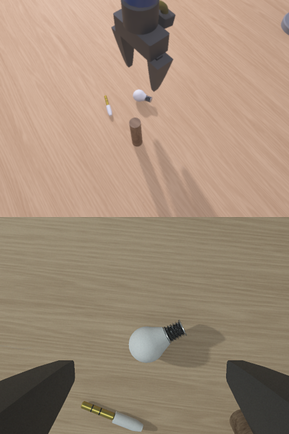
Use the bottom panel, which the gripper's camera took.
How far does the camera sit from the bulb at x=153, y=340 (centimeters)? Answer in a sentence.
The bulb at x=153, y=340 lies at roughly 17.7cm from the camera.
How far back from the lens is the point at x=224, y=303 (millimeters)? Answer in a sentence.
The camera is separated from the point at x=224, y=303 by 193mm.
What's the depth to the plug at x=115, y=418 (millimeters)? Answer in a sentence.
Measured from the camera, the plug at x=115, y=418 is 211mm away.
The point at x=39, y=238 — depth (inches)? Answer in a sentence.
From the viewpoint of this photo, the point at x=39, y=238 is 7.4in away.
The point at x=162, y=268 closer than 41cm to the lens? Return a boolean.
true
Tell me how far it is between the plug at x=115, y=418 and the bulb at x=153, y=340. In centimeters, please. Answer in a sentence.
From the plug at x=115, y=418 to the bulb at x=153, y=340 it is 8.1cm.
